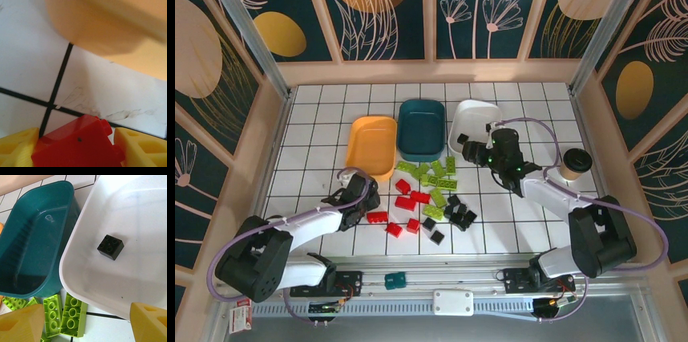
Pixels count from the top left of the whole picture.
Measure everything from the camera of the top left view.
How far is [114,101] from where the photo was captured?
0.11m

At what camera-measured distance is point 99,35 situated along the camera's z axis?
0.07 m

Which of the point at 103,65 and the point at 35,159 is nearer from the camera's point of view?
the point at 35,159

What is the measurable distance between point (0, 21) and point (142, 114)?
0.13 meters

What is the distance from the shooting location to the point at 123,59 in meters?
0.10

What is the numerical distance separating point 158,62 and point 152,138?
42 mm

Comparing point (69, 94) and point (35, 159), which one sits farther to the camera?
point (69, 94)

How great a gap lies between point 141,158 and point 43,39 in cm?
9.7

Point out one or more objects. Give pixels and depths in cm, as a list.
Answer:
- red lego (79, 146): 6.8 cm
- orange-yellow container (120, 31): 5.6 cm

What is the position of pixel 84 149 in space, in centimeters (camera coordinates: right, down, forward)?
(0.0, 3.3, 6.9)

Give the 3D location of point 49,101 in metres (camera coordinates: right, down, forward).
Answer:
(-0.025, 0.013, 0.098)

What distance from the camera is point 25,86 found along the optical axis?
3.76 inches

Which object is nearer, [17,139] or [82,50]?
[17,139]

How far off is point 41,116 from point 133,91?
0.07 meters

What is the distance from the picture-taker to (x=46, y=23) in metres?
0.10

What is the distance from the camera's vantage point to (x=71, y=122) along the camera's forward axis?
97 millimetres

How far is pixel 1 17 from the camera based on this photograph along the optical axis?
0.320ft

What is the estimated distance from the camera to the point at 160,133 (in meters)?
0.12
